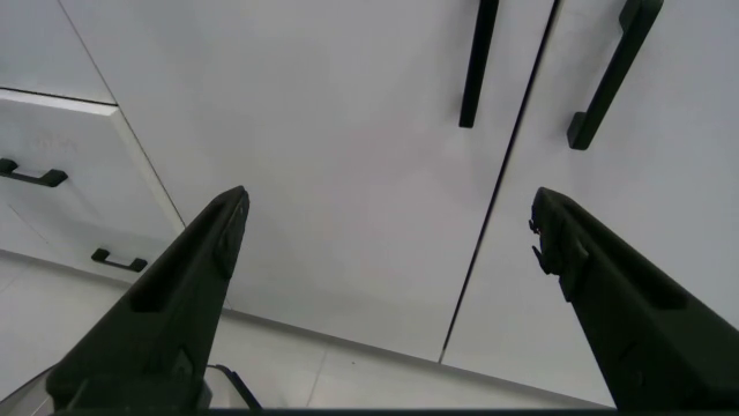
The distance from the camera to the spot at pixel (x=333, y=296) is 57.4 cm.
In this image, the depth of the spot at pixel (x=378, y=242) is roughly 44.5 cm.
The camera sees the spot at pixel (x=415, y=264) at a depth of 45.6 cm.
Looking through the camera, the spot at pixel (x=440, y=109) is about 29.7 cm away.
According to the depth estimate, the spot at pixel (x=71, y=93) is 40.4 cm from the camera.
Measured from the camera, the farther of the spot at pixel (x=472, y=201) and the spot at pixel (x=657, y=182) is the spot at pixel (x=472, y=201).
